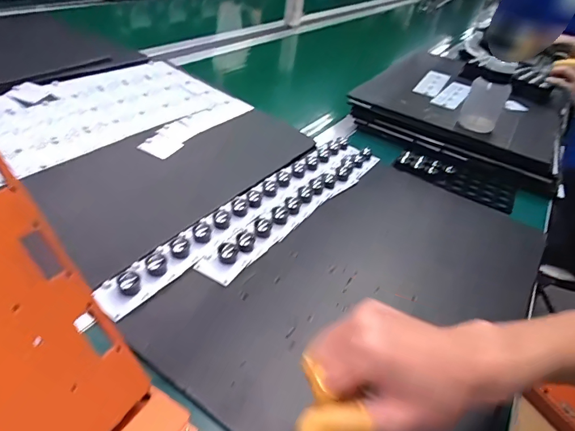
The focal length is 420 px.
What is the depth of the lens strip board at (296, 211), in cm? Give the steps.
Endpoints: (206, 276), (368, 149)
Real span ≈ 27.9 cm
Span in the image = √((368 - 206)² + (276 - 149)²) = 206 px
Distance = focal length × real span / span in the image = 420 × 27.9 / 206 = 56.9 cm
